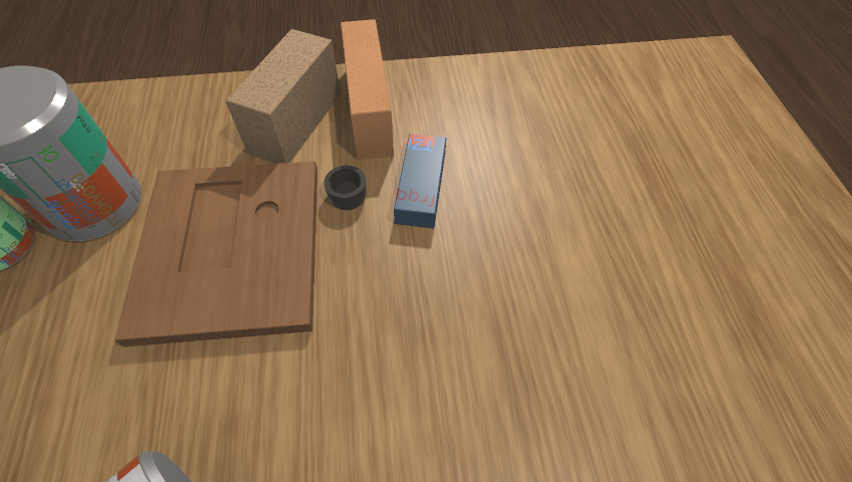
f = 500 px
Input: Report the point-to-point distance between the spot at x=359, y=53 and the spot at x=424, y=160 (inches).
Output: around 4 in
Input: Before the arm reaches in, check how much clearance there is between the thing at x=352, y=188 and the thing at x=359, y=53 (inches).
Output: around 1 in
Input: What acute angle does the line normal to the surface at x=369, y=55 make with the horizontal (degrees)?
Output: around 90°
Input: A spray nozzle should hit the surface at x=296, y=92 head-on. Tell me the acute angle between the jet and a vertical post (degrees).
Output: around 90°
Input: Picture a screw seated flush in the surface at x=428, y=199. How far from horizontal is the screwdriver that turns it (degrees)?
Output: around 90°
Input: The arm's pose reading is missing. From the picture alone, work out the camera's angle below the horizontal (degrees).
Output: around 57°
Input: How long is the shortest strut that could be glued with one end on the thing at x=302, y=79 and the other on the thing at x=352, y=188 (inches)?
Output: around 2 in
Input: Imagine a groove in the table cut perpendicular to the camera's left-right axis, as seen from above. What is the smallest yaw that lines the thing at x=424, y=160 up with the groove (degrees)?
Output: around 6°
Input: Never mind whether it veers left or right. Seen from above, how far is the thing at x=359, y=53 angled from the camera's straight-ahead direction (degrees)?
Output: around 10°
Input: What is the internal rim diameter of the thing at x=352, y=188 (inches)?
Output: around 1 in
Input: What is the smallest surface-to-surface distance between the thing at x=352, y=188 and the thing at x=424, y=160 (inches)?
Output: around 1 in
